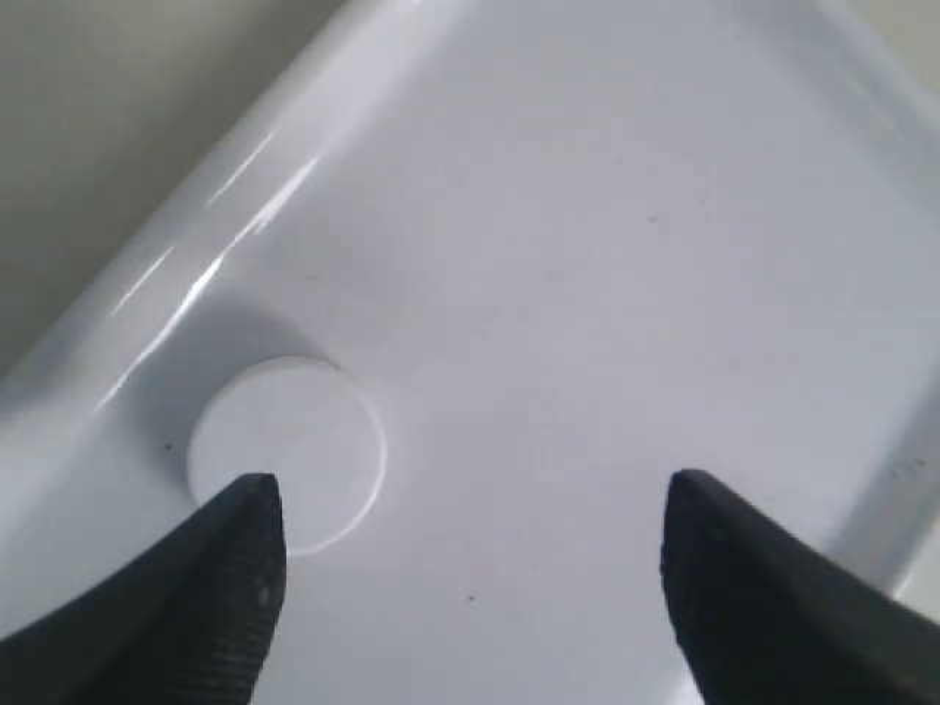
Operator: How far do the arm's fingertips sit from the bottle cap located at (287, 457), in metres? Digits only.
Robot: 0.050
